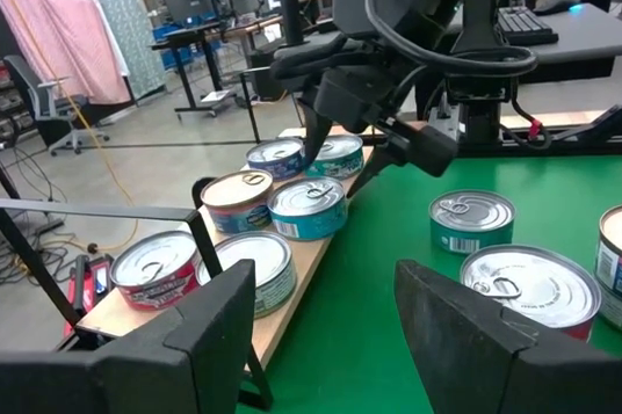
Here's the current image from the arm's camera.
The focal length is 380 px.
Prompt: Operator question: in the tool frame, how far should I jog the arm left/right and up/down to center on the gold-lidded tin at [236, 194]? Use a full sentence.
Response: Aligning the claw with the gold-lidded tin at [236, 194] in the gripper frame takes 7.5 cm to the left and 7.5 cm down.

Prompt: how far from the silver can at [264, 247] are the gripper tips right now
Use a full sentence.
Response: Measured from the fingertips, the silver can at [264, 247] is 23.8 cm away.

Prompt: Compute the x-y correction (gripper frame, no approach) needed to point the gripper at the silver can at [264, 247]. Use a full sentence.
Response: Aligning the claw with the silver can at [264, 247] in the gripper frame takes 3.7 cm to the left and 9.5 cm down.

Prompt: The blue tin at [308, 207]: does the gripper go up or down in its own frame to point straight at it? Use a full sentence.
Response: In the gripper's own frame, the vertical direction toward the blue tin at [308, 207] is down.

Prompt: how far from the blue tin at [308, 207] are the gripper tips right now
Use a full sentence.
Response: Measured from the fingertips, the blue tin at [308, 207] is 28.5 cm away.

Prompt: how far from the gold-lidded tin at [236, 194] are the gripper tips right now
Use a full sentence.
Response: Measured from the fingertips, the gold-lidded tin at [236, 194] is 32.7 cm away.

